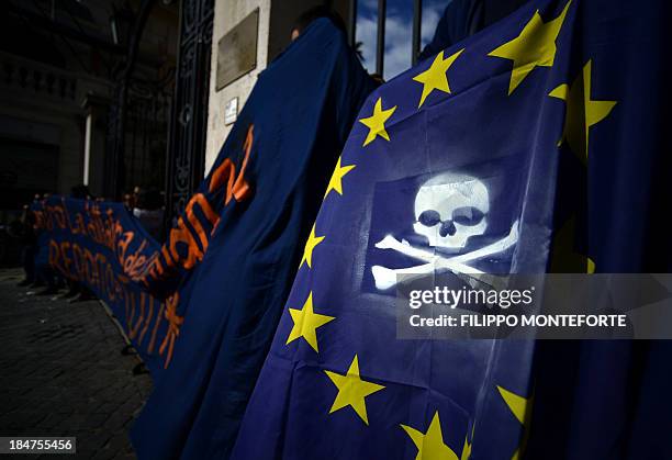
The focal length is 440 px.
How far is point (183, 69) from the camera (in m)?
3.439
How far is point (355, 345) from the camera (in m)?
1.135
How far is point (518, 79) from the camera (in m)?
1.004
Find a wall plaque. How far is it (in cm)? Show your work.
Position in the image: (237, 51)
Edge pixels: (217, 90), (256, 9)
Size in the image = √((256 − 217)² + (90 − 9)²) = 90 px
Real size ≈ 55.0 cm
Depth = focal length × real size / size in the image = 440 × 55.0 / 90 = 268.9 cm
